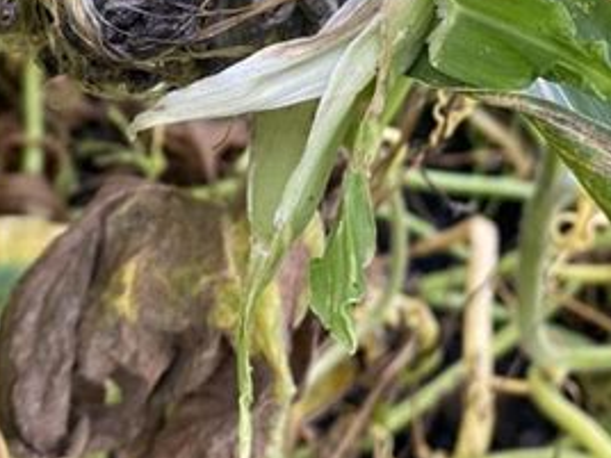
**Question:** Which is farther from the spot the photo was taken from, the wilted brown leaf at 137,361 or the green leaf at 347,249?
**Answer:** the wilted brown leaf

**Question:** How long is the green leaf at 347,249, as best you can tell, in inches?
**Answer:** 2.0 in

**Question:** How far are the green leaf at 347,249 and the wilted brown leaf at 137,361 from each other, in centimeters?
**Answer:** 16.6 cm

